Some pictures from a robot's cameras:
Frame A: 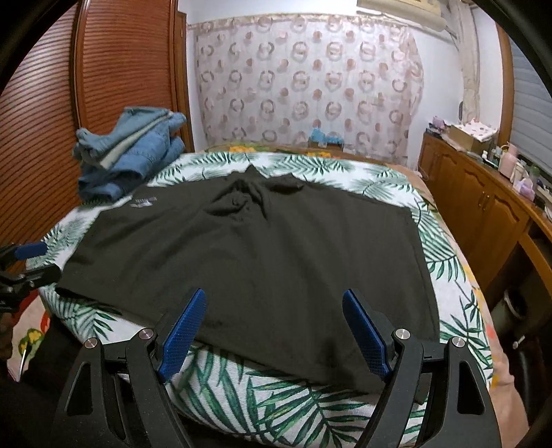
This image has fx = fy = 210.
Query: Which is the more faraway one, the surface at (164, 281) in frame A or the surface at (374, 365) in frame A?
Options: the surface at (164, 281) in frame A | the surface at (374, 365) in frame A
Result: the surface at (164, 281) in frame A
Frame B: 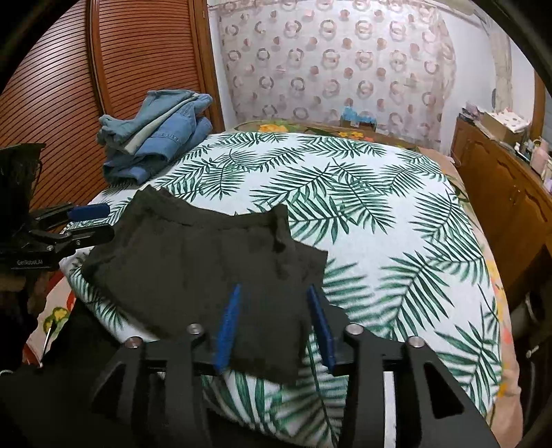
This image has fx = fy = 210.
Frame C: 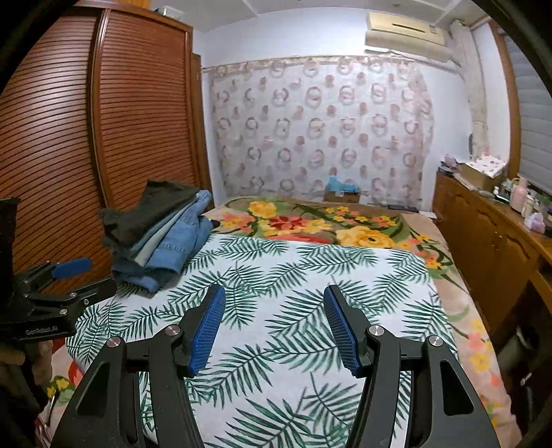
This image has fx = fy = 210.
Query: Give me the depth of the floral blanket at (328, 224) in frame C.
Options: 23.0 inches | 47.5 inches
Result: 47.5 inches
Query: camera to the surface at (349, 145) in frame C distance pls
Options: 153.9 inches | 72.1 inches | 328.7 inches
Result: 72.1 inches
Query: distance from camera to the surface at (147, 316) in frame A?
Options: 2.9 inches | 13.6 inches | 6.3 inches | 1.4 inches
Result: 6.3 inches
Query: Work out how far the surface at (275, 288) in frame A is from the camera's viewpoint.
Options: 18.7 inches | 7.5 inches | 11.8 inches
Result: 7.5 inches
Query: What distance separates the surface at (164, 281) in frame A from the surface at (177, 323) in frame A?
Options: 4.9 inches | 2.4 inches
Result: 4.9 inches
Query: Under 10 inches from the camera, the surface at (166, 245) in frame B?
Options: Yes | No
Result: Yes
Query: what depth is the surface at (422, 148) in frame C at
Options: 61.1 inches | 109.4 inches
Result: 61.1 inches
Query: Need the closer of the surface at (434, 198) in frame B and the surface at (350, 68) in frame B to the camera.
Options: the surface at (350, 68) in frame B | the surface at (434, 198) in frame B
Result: the surface at (434, 198) in frame B
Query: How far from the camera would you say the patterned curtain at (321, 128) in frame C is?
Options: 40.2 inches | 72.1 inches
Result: 72.1 inches
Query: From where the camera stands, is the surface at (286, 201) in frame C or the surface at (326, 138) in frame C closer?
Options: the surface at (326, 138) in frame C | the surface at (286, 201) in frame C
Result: the surface at (286, 201) in frame C
